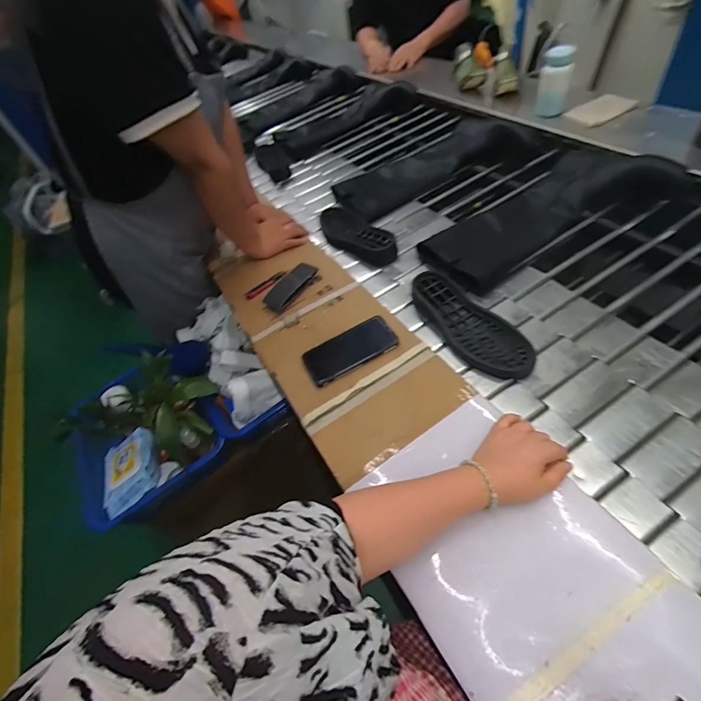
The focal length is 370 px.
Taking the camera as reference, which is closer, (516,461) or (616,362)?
(516,461)

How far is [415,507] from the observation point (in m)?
0.43

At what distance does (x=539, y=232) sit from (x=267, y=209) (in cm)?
62.2

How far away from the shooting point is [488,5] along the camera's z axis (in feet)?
4.11

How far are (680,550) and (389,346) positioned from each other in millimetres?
456

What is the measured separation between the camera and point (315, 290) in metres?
0.77

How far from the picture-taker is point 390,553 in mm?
409

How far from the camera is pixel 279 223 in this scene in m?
0.90

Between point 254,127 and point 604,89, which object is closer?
point 604,89

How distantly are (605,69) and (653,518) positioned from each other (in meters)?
1.24

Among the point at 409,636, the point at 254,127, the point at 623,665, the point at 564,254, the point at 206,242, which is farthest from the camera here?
the point at 254,127

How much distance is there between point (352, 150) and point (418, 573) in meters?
1.22

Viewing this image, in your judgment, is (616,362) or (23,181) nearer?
(616,362)

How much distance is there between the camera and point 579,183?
0.80 meters

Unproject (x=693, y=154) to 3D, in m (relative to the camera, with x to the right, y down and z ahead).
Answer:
(0.741, -0.422, 0.805)

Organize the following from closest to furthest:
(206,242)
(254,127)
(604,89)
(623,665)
(623,665) → (206,242) → (604,89) → (254,127)

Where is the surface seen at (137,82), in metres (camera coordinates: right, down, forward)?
(-0.457, -0.574, 0.800)

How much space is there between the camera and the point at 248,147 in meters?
1.34

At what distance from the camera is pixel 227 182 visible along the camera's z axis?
2.711 ft

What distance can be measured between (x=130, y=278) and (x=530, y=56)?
1.39 m

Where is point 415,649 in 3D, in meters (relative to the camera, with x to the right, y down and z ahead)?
(0.083, 0.382, 0.477)

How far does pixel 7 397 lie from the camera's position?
5.124ft

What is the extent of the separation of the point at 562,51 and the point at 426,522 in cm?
113.7
